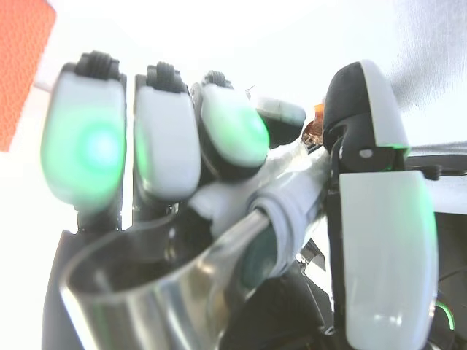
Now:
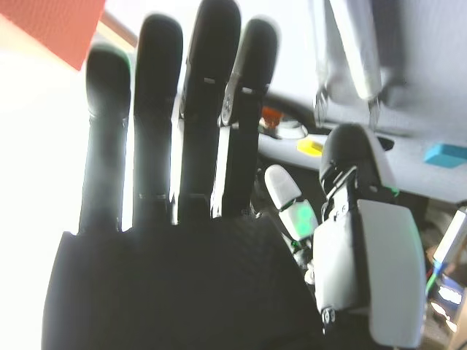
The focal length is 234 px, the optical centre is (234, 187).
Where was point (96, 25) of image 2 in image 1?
[23, 91]
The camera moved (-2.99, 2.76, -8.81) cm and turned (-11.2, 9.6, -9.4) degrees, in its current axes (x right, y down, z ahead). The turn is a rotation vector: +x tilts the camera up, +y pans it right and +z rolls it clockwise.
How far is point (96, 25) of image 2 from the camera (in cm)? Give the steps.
Same point in image 1: (23, 91)
Lens distortion: too large to triangulate
Estimated depth ≈ 19.6 cm
